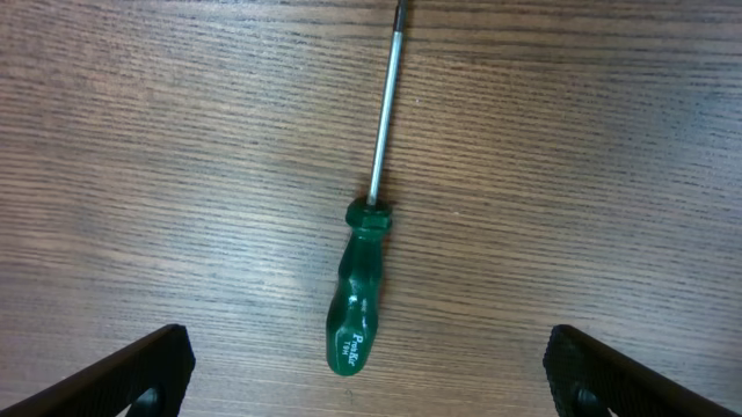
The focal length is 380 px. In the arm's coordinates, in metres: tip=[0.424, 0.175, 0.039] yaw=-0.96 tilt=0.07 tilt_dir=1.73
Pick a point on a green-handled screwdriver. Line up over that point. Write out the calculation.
Green-handled screwdriver: at (354, 307)
Spot straight below the gripper: (377, 262)
Offset right in the picture ≈ -0.008 m
Offset up in the picture ≈ -0.018 m
Picture right, in the arm's axes = (cos(yaw), sin(yaw)) = (cos(-0.96), sin(-0.96)) = (0.574, -0.819)
Picture up, in the arm's axes = (-sin(yaw), cos(yaw)) = (0.819, 0.574)
Move = offset right × picture right + offset up × picture up = -0.008 × (0.574, -0.819) + (-0.018) × (0.819, 0.574) = (-0.019, -0.004) m
Goal = tip + move = (0.424, 0.175) + (-0.019, -0.004) = (0.405, 0.171) m
Distance to move = √((-0.019)² + (-0.004)²) = 0.019 m
Lined up before the move (within 0.02 m)? 0.019 < 0.02, so yes
